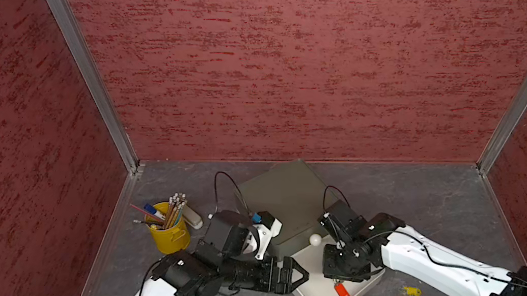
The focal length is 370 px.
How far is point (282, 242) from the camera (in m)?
0.784
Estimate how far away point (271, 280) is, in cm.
64.5
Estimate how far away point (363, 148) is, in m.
1.229
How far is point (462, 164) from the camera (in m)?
1.242
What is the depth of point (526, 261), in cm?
106.3
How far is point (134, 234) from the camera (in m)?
1.057
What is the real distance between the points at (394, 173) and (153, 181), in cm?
78.4
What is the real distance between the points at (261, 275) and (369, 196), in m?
0.593
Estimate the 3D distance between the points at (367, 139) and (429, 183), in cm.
24.5
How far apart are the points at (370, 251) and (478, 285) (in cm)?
17.4
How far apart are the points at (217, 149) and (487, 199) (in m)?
0.893
